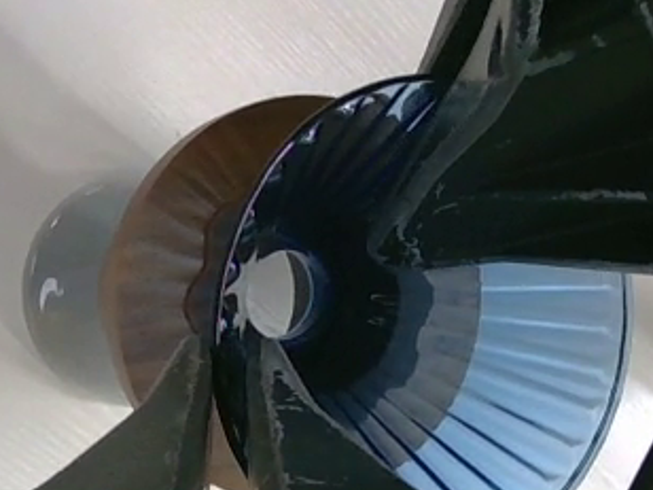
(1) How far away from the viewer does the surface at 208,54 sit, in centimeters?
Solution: 34.4 centimeters
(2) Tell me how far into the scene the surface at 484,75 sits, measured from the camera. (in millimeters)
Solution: 146 millimeters
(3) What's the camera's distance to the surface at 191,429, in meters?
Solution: 0.102 meters
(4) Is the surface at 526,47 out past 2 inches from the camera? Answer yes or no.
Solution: yes
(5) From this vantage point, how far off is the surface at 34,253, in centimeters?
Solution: 30.3 centimeters
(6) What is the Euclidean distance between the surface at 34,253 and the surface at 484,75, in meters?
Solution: 0.210 meters
